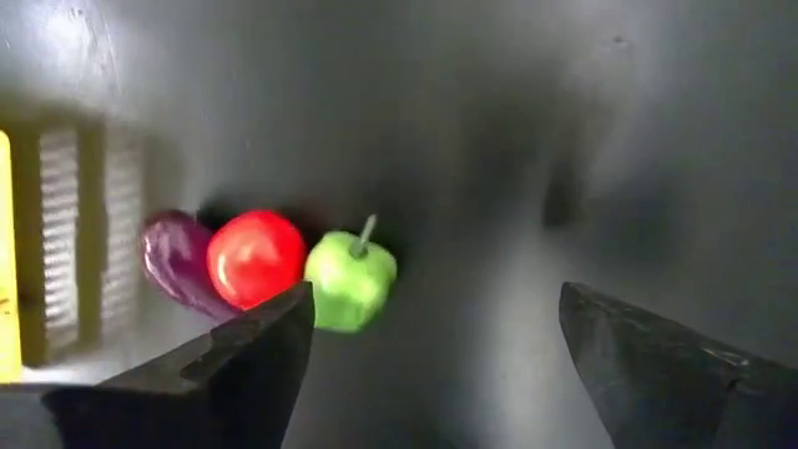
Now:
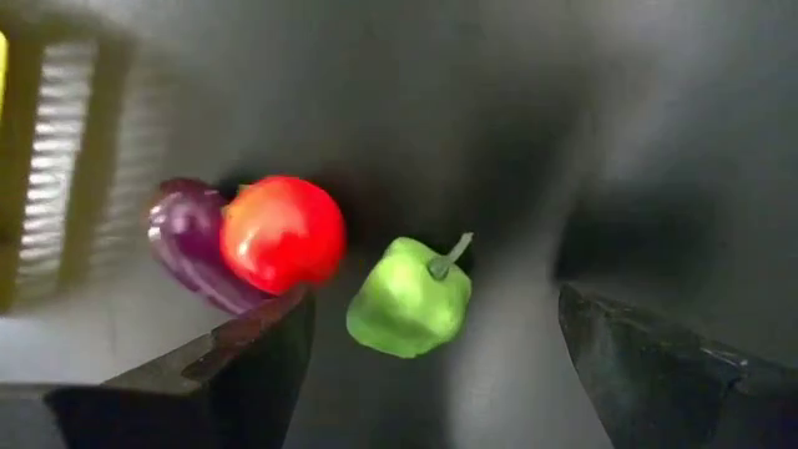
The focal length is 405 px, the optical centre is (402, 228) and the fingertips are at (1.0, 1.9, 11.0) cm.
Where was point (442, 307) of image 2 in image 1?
[364, 280]
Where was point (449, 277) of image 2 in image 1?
[369, 255]
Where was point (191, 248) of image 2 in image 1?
[180, 270]
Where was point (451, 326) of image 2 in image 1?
[375, 293]
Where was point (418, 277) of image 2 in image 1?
[341, 259]
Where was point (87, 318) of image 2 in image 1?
[107, 355]
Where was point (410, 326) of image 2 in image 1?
[339, 299]
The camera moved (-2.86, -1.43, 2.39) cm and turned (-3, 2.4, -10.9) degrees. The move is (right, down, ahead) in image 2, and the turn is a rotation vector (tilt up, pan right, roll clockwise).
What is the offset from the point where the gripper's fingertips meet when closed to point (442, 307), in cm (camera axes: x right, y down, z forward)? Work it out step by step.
In image 1: (364, 280)
Lens distortion: small
With the camera's turn undone = (364, 280) rotated by (3, -2.4, 10.9) degrees = (340, 249)
Shift in x = 340 − 442 = -102 px
Pixels from centre = 340 − 402 = -62 px
Depth = (focal length × move right − pixels from centre × move ahead) ÷ shift = (405 × (-2.86) − (-62) × 2.39) ÷ (-102) = (-1158.3 − (-148.18)) ÷ (-102) = -1010.12 ÷ (-102) = 9.9 cm
Right of the camera = (x − centre x) × depth ÷ focal length = (442 − 402) × 9.9 ÷ 405 = 1.0 cm
Down from the camera = (y − centre y) × depth ÷ focal length = (307 − 228) × 9.9 ÷ 405 = 1.9 cm
From the fingertips = (right, down, depth) − fingertips = (1.0, 1.9, 9.9) − (1.0, 1.9, 11.0) = (0.0, 0.0, -1.1) cm
Between the fingers? yes
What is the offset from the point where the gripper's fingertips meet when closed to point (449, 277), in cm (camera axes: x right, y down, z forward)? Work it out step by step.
In image 1: (369, 255)
Lens distortion: small
With the camera's turn undone = (369, 255) rotated by (3, -2.4, 10.9) degrees = (350, 226)
Shift in x = 350 − 449 = -99 px
Pixels from centre = 350 − 402 = -52 px
Depth = (focal length × move right − pixels from centre × move ahead) ÷ shift = (405 × (-2.86) − (-52) × 2.39) ÷ (-99) = (-1158.3 − (-124.28)) ÷ (-99) = -1034.02 ÷ (-99) = 10.4 cm
Right of the camera = (x − centre x) × depth ÷ focal length = (449 − 402) × 10.4 ÷ 405 = 1.2 cm
Down from the camera = (y − centre y) × depth ÷ focal length = (277 − 228) × 10.4 ÷ 405 = 1.3 cm
From the fingertips = (right, down, depth) − fingertips = (1.2, 1.3, 10.4) − (1.0, 1.9, 11.0) = (0.2, -0.6, -0.6) cm
Between the fingers? yes
